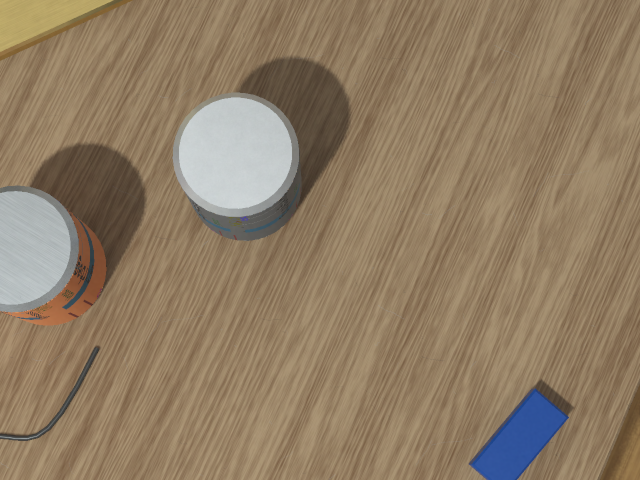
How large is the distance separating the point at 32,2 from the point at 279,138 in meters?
0.225

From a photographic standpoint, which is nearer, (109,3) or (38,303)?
(38,303)

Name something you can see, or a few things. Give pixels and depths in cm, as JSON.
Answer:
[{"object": "can", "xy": [239, 165], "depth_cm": 77.9}]

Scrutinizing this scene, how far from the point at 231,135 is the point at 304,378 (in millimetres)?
180

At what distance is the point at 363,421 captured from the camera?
86.8 centimetres

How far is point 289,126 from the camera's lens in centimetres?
78.5

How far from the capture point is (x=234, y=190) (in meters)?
0.777

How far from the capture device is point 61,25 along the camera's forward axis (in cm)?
89.3

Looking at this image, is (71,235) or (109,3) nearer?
(71,235)

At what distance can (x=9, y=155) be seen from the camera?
2.927 feet

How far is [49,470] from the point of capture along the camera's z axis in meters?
0.864

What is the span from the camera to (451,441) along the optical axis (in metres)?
0.866

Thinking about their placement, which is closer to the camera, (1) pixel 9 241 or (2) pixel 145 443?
(1) pixel 9 241

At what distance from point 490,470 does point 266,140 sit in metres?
0.254

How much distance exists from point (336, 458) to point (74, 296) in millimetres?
199

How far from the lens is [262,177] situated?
2.554 feet

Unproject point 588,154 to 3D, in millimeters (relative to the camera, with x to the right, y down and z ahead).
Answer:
(178, -57, 892)

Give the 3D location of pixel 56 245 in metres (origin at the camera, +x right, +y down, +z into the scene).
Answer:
(-0.152, 0.003, 0.773)
